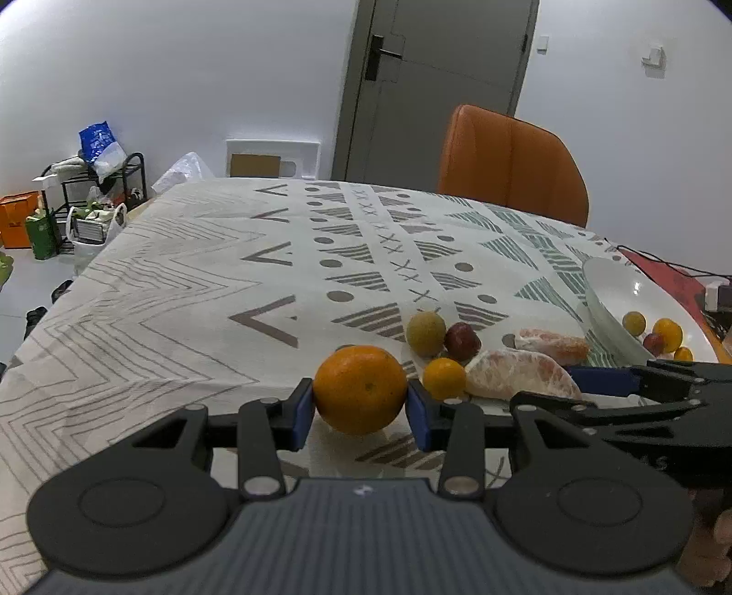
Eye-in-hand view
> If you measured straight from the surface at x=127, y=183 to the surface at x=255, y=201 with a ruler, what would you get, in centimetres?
155.5 centimetres.
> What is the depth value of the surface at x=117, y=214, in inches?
46.2 inches.
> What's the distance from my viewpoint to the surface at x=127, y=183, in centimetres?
136.2 centimetres.
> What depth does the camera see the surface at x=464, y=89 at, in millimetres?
1375 millimetres.
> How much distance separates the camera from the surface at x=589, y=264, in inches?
11.9 inches.
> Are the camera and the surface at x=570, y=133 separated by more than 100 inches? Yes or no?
No.
